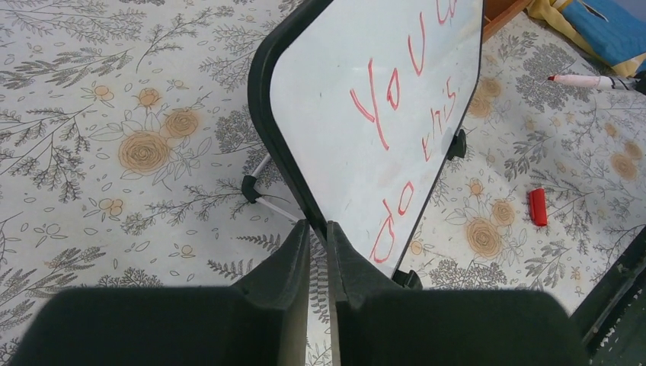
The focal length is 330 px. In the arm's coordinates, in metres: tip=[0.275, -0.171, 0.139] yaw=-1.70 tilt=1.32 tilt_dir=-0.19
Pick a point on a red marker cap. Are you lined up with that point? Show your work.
Red marker cap: at (537, 194)
Spot straight below the gripper: (319, 227)
Error right in the picture ≈ 0.268 m
Error up in the picture ≈ 0.097 m
Picture right, in the arm's axes = (cos(yaw), sin(yaw)) = (cos(-1.70), sin(-1.70)) = (-0.129, -0.992)
Picture up, in the arm's axes = (-sin(yaw), cos(yaw)) = (0.992, -0.129)
Move = error right · picture right + error up · picture up = 0.268 · (-0.129, -0.992) + 0.097 · (0.992, -0.129) = (0.062, -0.278) m
Target = tip + move = (0.275, -0.171) + (0.062, -0.278) = (0.337, -0.449) m
Length of the move = √(0.062² + (-0.278)²) = 0.285 m
Lined up (within 0.02 m)? 0.285 ≥ 0.02, so no
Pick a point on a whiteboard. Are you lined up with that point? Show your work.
Whiteboard: at (364, 72)
Spot straight below the gripper: (319, 227)
Error right in the picture ≈ 0.010 m
Error up in the picture ≈ 0.060 m
Picture right, in the arm's axes = (cos(yaw), sin(yaw)) = (cos(-1.70), sin(-1.70)) = (-0.129, -0.992)
Picture up, in the arm's axes = (-sin(yaw), cos(yaw)) = (0.992, -0.129)
Move = error right · picture right + error up · picture up = 0.010 · (-0.129, -0.992) + 0.060 · (0.992, -0.129) = (0.058, -0.018) m
Target = tip + move = (0.275, -0.171) + (0.058, -0.018) = (0.333, -0.189) m
Length of the move = √(0.058² + (-0.018)²) = 0.061 m
Lined up (within 0.02 m)? 0.061 ≥ 0.02, so no
